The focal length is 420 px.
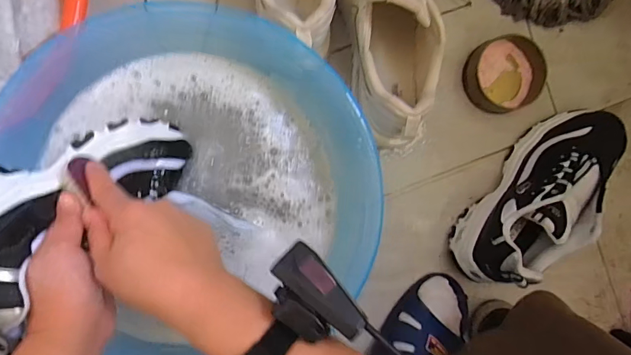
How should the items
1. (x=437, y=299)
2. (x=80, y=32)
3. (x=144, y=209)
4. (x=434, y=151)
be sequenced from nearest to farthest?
(x=144, y=209), (x=80, y=32), (x=437, y=299), (x=434, y=151)

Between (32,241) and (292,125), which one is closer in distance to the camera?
(32,241)

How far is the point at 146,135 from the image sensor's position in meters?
0.426

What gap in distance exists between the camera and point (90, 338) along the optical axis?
0.310 m

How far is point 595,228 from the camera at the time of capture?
0.476m

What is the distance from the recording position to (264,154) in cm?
48.4

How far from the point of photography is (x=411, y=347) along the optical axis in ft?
1.658

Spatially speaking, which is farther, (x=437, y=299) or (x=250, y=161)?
(x=437, y=299)

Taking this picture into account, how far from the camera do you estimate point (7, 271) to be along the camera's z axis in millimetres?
295

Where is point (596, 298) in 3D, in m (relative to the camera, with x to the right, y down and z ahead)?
(0.401, 0.173, 0.601)

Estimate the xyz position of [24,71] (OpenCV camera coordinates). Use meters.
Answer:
(-0.274, -0.100, 0.396)

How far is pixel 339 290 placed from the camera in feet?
0.894

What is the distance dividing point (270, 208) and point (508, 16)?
41.2cm

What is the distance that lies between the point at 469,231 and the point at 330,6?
0.320 metres

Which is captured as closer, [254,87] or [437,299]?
[254,87]

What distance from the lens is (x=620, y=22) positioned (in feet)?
1.934

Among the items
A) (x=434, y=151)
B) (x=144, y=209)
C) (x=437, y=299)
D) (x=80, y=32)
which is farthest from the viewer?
(x=434, y=151)

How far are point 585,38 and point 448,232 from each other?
1.088ft

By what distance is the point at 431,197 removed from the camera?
0.591 m

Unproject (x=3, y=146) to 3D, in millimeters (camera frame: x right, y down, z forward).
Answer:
(-295, -29, 399)

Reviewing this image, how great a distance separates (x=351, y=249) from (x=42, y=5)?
0.409 meters

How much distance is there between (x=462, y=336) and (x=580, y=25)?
0.454 meters

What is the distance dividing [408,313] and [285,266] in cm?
31.2
